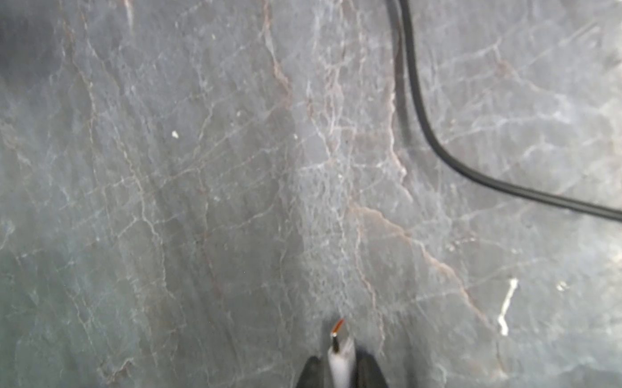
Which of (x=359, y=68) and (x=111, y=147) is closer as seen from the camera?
(x=359, y=68)

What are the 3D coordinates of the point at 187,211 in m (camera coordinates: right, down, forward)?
(-0.046, 0.006, 0.119)

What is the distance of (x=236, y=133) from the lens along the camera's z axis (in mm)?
108

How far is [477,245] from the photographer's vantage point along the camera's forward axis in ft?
0.265

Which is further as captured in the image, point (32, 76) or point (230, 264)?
point (32, 76)

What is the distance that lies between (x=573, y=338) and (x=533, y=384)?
0.65 inches

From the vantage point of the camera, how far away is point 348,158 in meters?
0.093

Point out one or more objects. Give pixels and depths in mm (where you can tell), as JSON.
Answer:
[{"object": "thin white strip", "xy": [342, 366], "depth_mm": 96}, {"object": "thin black charging cable", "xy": [419, 117]}]

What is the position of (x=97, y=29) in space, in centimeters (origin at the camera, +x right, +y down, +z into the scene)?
(-8.4, -6.2, 12.8)

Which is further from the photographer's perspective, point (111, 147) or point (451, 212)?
point (111, 147)

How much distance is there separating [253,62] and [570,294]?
4.49 inches

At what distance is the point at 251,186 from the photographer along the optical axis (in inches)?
4.22

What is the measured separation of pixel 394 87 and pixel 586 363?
0.286 feet

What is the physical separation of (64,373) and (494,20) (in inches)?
8.58

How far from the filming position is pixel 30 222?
153mm

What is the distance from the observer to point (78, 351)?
0.148 m

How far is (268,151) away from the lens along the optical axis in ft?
0.341

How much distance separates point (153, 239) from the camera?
4.97 inches
